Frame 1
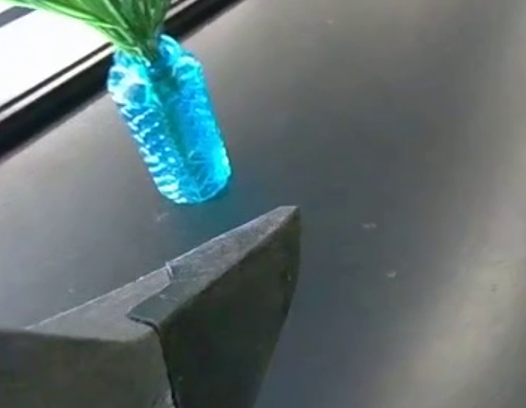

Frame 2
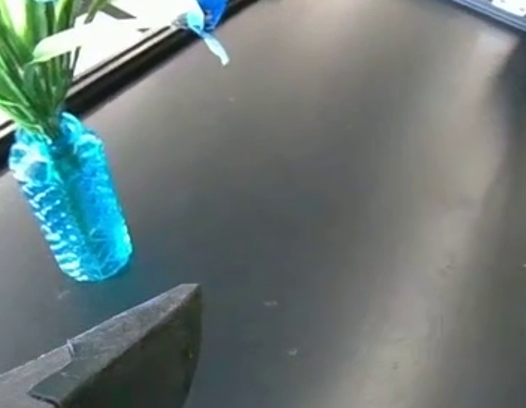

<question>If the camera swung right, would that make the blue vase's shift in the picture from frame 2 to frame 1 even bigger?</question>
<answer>No.</answer>
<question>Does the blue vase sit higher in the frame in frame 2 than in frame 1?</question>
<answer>No.</answer>
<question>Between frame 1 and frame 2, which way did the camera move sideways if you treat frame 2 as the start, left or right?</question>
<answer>Left.</answer>
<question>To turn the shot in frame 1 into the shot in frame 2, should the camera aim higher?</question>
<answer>Yes.</answer>
